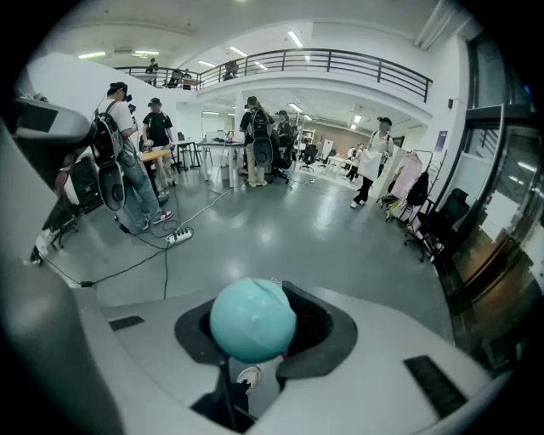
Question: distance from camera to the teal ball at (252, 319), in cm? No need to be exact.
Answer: Approximately 6 centimeters.

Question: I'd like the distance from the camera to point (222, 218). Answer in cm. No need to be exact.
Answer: That's 157 centimeters.

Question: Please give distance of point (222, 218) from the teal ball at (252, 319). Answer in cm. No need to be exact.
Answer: Around 163 centimeters, point to point.

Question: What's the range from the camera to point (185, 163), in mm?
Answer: It's about 3434 millimeters away.

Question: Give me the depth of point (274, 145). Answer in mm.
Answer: About 1829 millimeters from the camera.

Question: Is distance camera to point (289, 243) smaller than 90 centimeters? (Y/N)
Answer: N

